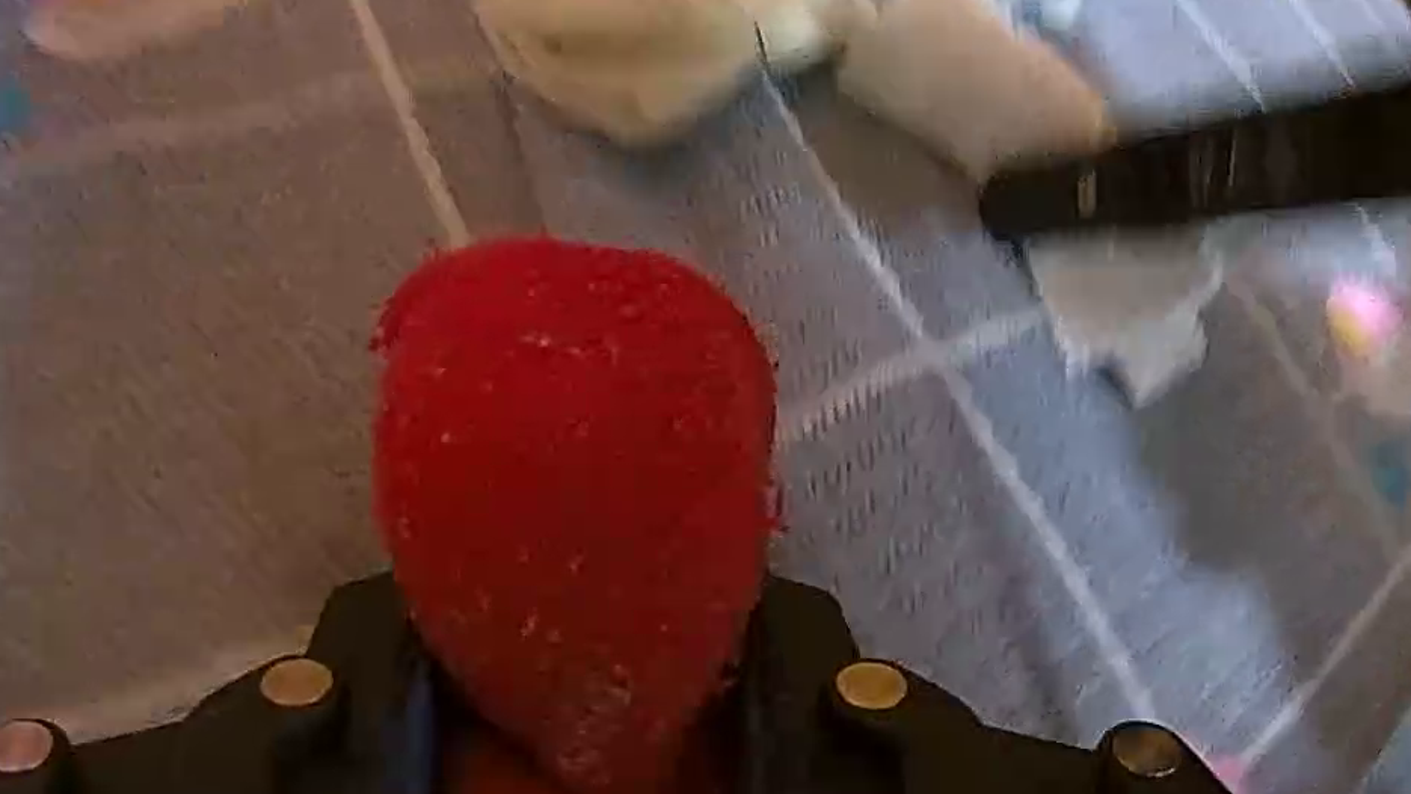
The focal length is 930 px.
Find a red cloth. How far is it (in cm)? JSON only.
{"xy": [572, 418], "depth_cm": 7.6}
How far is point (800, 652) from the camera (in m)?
0.084
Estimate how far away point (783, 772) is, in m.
0.070
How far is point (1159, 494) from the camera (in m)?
0.160
